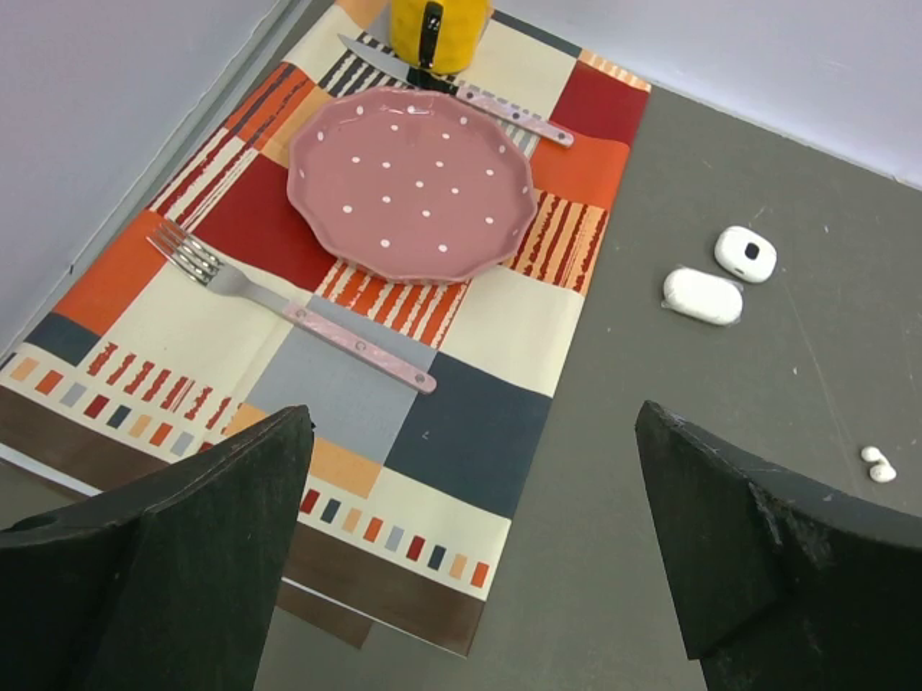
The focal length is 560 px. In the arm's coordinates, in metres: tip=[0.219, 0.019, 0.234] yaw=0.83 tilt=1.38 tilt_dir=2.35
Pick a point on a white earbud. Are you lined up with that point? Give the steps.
White earbud: pixel (882, 474)
Going straight down, the gripper lands at: (390, 552)
Error right in the picture ≈ 0.374 m
Error up in the picture ≈ 0.068 m
Picture right, in the arm's axes = (cos(yaw), sin(yaw)) = (cos(0.83), sin(0.83)) = (0.675, 0.738)
Picture up, in the arm's axes = (-sin(yaw), cos(yaw)) = (-0.738, 0.675)
Move = error right · picture right + error up · picture up = 0.374 · (0.675, 0.738) + 0.068 · (-0.738, 0.675) = (0.202, 0.322) m
New position = tip + move = (0.219, 0.019) + (0.202, 0.322) = (0.421, 0.341) m
Distance to move = √(0.202² + 0.322²) = 0.380 m
Lined up (within 0.02 m)? 0.380 ≥ 0.02, so no
